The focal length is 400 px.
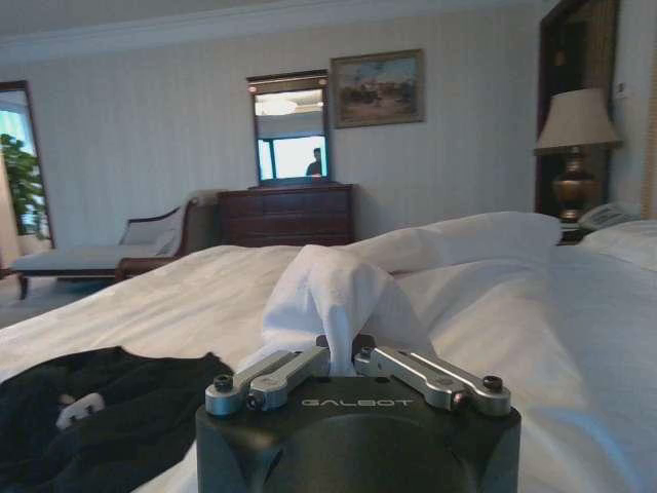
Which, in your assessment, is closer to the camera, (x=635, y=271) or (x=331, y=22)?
(x=635, y=271)

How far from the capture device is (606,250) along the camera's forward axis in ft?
5.08

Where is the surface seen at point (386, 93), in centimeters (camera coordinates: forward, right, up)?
(354.3, 55.2, 137.1)

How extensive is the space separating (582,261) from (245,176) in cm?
303.8

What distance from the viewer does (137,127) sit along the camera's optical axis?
394.6 centimetres

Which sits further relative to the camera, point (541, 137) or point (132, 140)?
point (132, 140)

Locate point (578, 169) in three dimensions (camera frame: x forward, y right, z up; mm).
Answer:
(2233, 1423, 443)

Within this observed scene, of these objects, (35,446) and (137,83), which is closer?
(35,446)

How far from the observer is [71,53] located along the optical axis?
3.91m

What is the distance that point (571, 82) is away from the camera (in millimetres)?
3130

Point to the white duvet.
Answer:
[334,293]

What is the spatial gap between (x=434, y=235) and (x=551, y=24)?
3.29m

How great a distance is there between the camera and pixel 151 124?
12.858 feet

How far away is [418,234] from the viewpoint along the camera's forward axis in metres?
0.72

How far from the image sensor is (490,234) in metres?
0.86

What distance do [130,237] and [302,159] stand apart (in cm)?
190.7

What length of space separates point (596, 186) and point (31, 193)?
5.93 m

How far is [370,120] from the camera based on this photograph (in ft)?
11.83
